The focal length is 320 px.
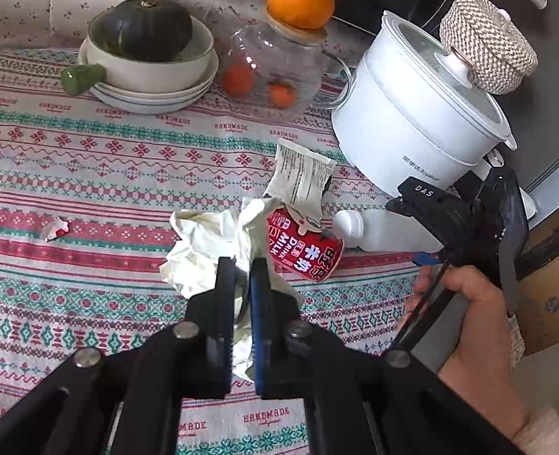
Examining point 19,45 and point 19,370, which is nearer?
point 19,370

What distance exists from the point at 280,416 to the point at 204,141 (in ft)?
0.962

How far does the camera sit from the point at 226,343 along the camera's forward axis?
80 mm

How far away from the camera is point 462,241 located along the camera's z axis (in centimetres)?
21.9

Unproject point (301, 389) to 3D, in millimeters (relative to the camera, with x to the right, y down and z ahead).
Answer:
(7, 42, 74)

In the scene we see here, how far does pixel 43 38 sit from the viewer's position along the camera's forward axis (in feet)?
1.014

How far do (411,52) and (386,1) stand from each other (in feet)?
0.660

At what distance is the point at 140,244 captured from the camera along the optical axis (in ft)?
0.835

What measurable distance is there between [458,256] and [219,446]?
23.5 centimetres

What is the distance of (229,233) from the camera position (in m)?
0.139

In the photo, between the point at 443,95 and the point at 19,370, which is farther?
the point at 443,95

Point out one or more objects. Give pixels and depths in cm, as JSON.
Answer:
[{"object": "red drink can", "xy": [304, 248], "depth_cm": 27.4}, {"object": "crumpled white paper wad", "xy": [206, 245], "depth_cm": 13.9}, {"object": "patterned tablecloth", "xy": [49, 194], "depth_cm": 22.9}, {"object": "small scrap", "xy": [57, 227], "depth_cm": 22.1}, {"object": "empty wrapper", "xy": [302, 178], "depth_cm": 35.5}, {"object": "green squash", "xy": [147, 44], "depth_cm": 26.5}]

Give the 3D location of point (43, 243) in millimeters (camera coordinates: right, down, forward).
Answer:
(-192, 20, 209)

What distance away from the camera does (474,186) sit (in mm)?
619

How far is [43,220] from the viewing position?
0.216m

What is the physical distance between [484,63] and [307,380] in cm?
44.8

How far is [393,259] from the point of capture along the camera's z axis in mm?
379

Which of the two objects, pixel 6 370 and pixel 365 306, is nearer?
pixel 6 370
